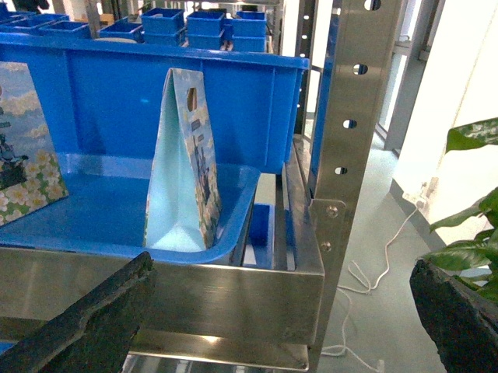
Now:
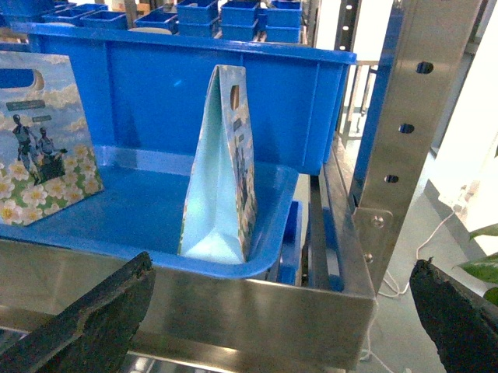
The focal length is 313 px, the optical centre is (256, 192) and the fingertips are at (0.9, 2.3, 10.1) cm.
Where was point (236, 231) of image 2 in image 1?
[197, 223]
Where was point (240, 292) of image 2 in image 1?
[203, 278]
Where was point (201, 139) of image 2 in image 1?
[160, 137]
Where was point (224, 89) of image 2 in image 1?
[179, 90]
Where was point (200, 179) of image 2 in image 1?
[161, 175]
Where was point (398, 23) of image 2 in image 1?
[335, 31]
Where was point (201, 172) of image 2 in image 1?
[161, 168]
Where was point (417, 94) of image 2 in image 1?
[356, 93]
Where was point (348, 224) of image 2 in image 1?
[305, 214]
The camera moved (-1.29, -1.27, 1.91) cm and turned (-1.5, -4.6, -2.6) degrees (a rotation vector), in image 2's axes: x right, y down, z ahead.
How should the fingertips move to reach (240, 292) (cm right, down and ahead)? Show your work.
Same point in image 1: (203, 278)
Lens distortion: small
Corrected for the turn = (203, 278) rotated by (1.5, 4.6, 2.6) degrees = (225, 267)
Disparity in y = 267 - 292 = -25 px
Pixels from centre = 267 - 192 = 75 px
Depth = (focal length · move down - pixels from centre · move ahead) / disparity = (313 · (-1.27) - 75 · 1.91) / (-25) = (-397.51 - 143.25) / (-25) = -540.76 / (-25) = 21.6 cm
Right of the camera = (x - centre x) · depth / focal length = (240 - 256) · 21.6 / 313 = -1.1 cm
Down from the camera = (y - centre y) · depth / focal length = (292 - 192) · 21.6 / 313 = 6.9 cm
From the fingertips = (right, down, depth) - fingertips = (-1.1, 6.9, 21.6) - (0.9, 2.3, 10.1) = (-2.0, 4.6, 11.5) cm
Between the fingers? no
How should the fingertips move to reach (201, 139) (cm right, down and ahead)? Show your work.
Same point in image 1: (160, 137)
Lens distortion: small
Corrected for the turn = (160, 137) rotated by (1.5, 4.6, 2.6) degrees = (189, 126)
Disparity in y = 126 - 139 = -13 px
Pixels from centre = 126 - 192 = -66 px
Depth = (focal length · move down - pixels from centre · move ahead) / disparity = (313 · (-1.27) - (-66) · 1.91) / (-13) = (-397.51 - (-126.06)) / (-13) = -271.45 / (-13) = 20.9 cm
Right of the camera = (x - centre x) · depth / focal length = (201 - 256) · 20.9 / 313 = -3.7 cm
Down from the camera = (y - centre y) · depth / focal length = (139 - 192) · 20.9 / 313 = -3.5 cm
From the fingertips = (right, down, depth) - fingertips = (-3.7, -3.5, 20.9) - (0.9, 2.3, 10.1) = (-4.6, -5.8, 10.8) cm
Between the fingers? no
